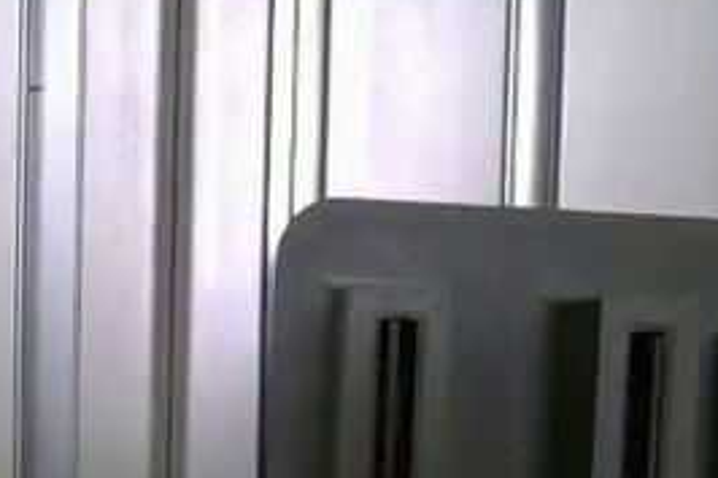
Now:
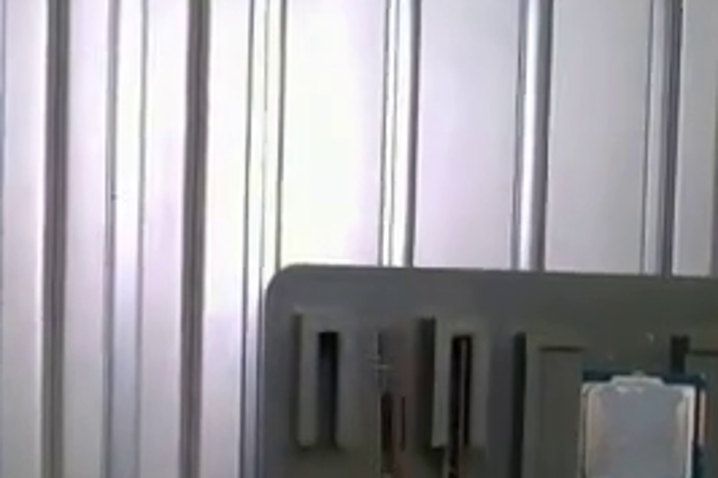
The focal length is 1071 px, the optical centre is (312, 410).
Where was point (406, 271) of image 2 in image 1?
[541, 215]
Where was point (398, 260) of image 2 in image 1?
[529, 195]
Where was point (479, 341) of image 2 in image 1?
[676, 342]
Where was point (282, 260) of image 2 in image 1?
[326, 187]
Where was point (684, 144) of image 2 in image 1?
out of view
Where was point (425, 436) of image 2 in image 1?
out of view
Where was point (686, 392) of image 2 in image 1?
out of view
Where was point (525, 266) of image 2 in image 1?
out of view
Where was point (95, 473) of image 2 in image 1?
out of view
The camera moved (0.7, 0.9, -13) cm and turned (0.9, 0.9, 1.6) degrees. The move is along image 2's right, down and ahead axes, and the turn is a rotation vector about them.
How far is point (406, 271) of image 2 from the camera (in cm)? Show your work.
Match in image 1: (541, 215)
Lens distortion: small
Without the rotation = (541, 215) rotated by (-0.9, -0.9, -1.6) degrees = (518, 227)
Shift in x = 518 − 406 = 112 px
Pixels from centre = 518 − 312 = 206 px
Depth = (focal length × move right − pixels from centre × move ahead) ÷ shift = (1071 × 0.7 − 206 × (-13)) ÷ 112 = (749.7 − (-2678)) ÷ 112 = 3427.7 ÷ 112 = 30.6 cm
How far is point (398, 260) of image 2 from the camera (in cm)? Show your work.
Match in image 1: (529, 195)
Lens distortion: small
Without the rotation = (529, 195) rotated by (-0.9, -0.9, -1.6) degrees = (505, 207)
Shift in x = 505 − 398 = 107 px
Pixels from centre = 505 − 312 = 193 px
Depth = (focal length × move right − pixels from centre × move ahead) ÷ shift = (1071 × 0.7 − 193 × (-13)) ÷ 107 = (749.7 − (-2509)) ÷ 107 = 3258.7 ÷ 107 = 30.5 cm
